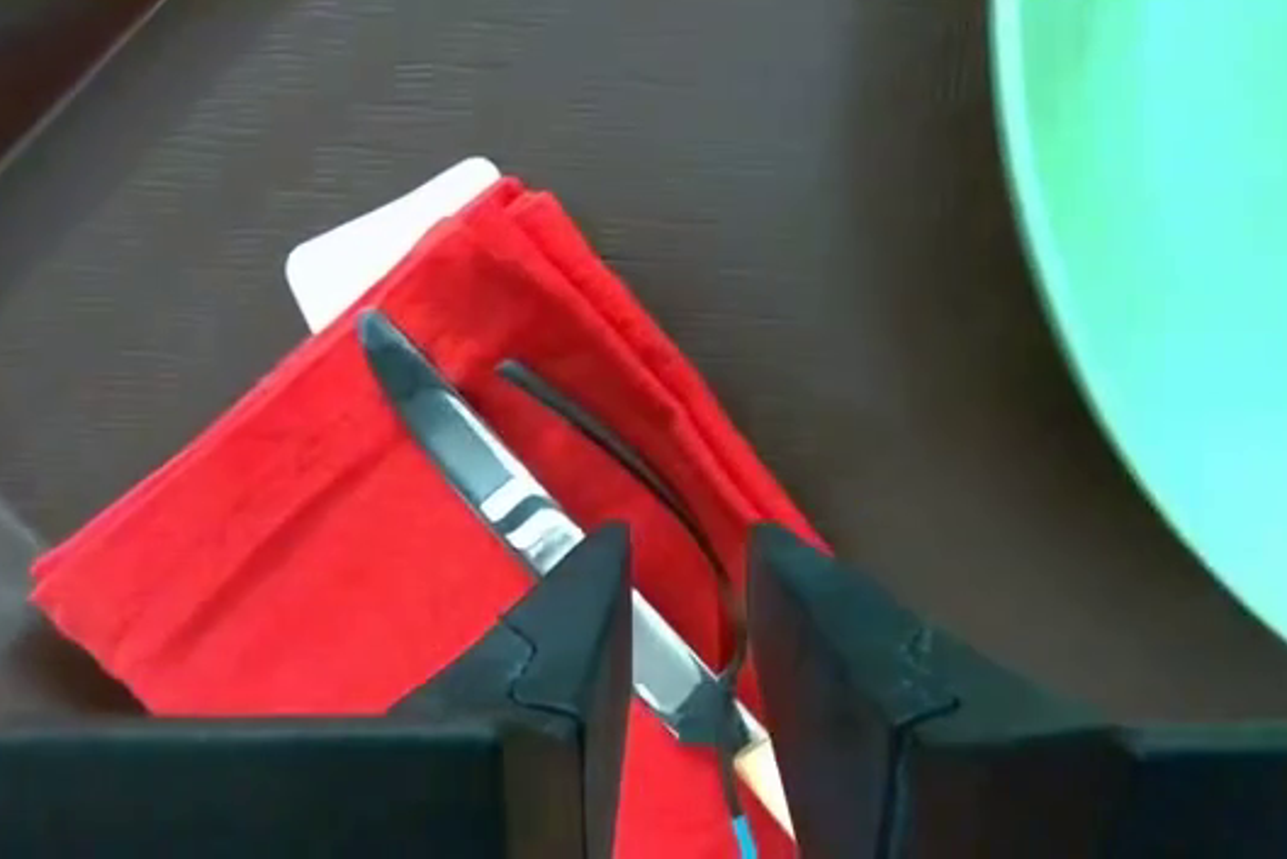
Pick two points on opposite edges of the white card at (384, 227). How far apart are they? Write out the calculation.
Actual size ≈ 4.5 cm
Endpoints: (295, 299), (470, 159)
Apparent size = √((470 - 295)² + (299 - 159)²) = 224 px
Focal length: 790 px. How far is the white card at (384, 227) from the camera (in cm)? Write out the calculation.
Depth = focal length · actual size / apparent size = 790 · 4.5 / 224 = 15.9 cm
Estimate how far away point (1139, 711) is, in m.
0.162
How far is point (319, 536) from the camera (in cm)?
15.1
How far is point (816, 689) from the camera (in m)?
0.079
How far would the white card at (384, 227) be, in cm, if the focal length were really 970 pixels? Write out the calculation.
Depth = focal length · actual size / apparent size = 970 · 4.5 / 224 = 19.5 cm
